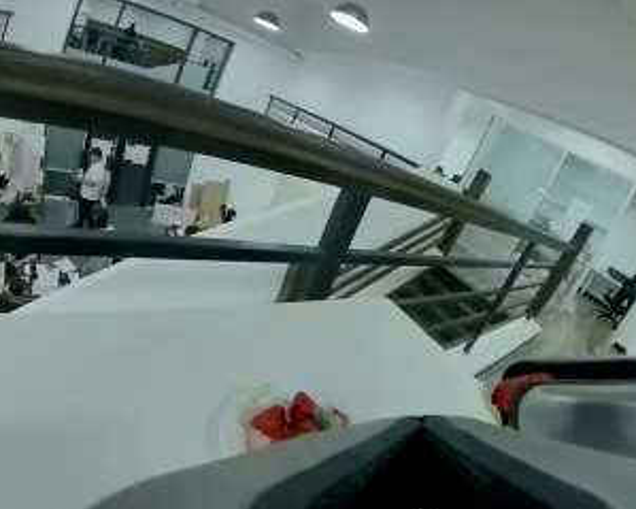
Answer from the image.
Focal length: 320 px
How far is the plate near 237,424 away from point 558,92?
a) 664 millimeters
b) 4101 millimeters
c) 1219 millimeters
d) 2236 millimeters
b
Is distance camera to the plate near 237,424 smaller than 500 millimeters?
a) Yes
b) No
a
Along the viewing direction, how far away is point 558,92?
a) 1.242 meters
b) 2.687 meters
b
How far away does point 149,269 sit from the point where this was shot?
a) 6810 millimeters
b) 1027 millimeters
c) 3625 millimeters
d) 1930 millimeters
d
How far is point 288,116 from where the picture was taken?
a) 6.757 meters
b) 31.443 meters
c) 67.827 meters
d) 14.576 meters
a
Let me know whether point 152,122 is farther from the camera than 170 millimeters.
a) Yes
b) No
a
